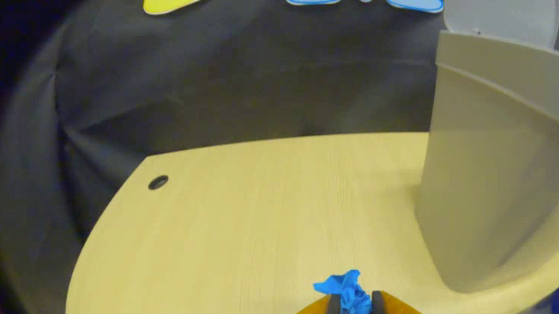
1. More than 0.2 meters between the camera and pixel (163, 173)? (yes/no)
Yes.
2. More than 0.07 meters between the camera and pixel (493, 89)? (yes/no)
Yes.
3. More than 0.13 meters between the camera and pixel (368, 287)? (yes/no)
Yes.
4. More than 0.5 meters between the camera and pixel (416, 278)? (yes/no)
No.
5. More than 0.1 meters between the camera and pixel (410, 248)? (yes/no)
Yes.
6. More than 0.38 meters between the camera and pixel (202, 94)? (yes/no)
Yes.
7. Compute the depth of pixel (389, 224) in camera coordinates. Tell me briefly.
Around 0.32 meters.
